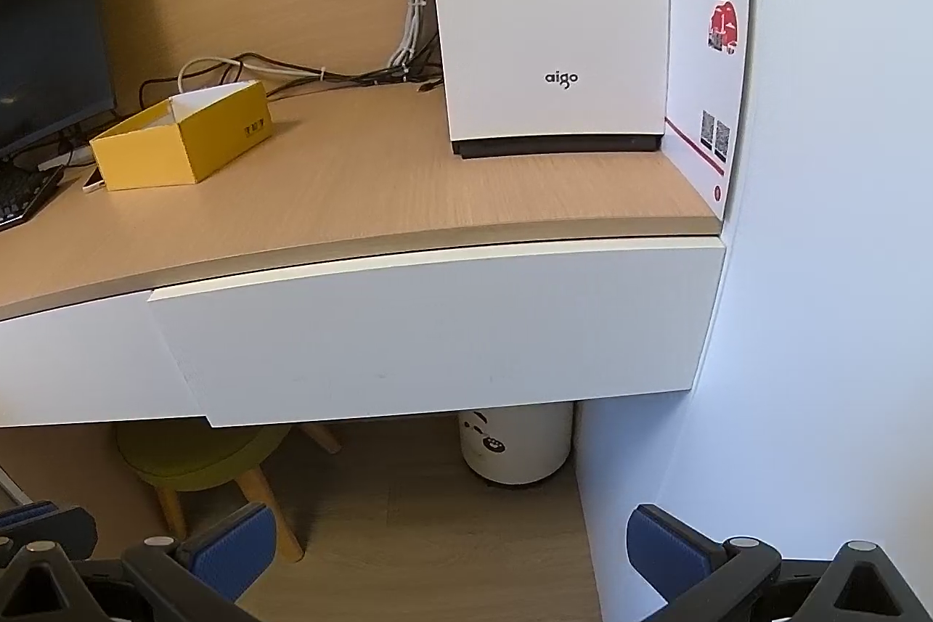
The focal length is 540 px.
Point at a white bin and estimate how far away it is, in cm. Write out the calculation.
Location: (510, 444)
Endpoints: (462, 449), (570, 441)
Size in pixels = sqrt((570 - 462)^2 + (449 - 441)^2) = 108 px
Physical size: about 22.7 cm
Distance = focal length * physical size / size in pixels = 540 * 22.7 / 108 = 113.5 cm
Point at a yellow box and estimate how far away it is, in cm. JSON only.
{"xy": [175, 142], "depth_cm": 49.1}
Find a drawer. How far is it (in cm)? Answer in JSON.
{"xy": [526, 323], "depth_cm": 43.9}
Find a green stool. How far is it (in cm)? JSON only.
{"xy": [191, 453], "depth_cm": 87.0}
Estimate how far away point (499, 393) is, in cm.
49.5
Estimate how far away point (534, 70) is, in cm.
42.1
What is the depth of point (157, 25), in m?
0.662
